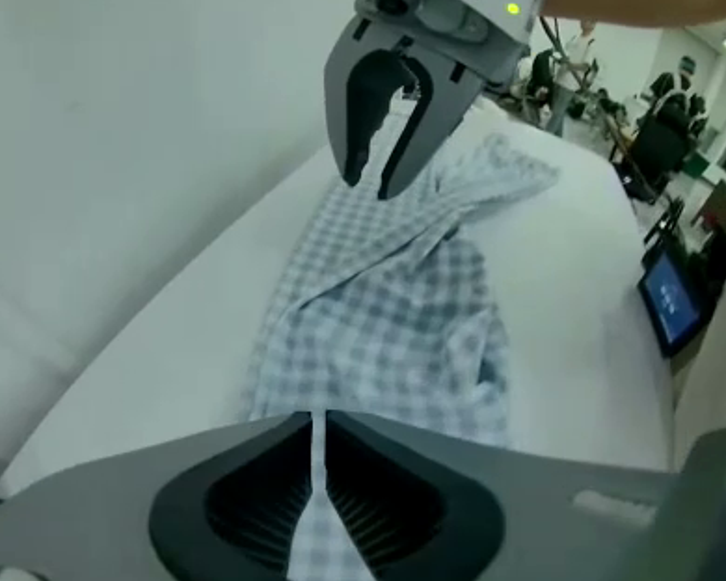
The point at [203, 265] is at a depth of 30 centimeters.
The estimated distance from the point at [198, 401] to the point at [213, 324] is 8 centimeters.
The z-distance from the camera to the point at [363, 263] is 31 centimeters.
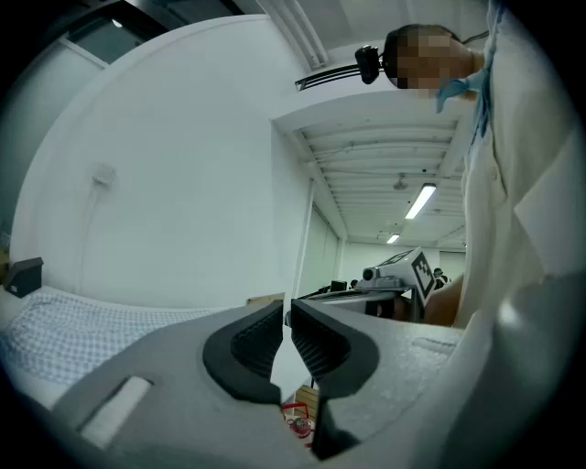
The point at [252, 177] is at a depth of 109 centimeters.
The estimated distance from the point at [177, 239] to the point at [252, 177] is 75 centimeters.
The z-distance from the camera to the point at [287, 283] is 166 centimeters.
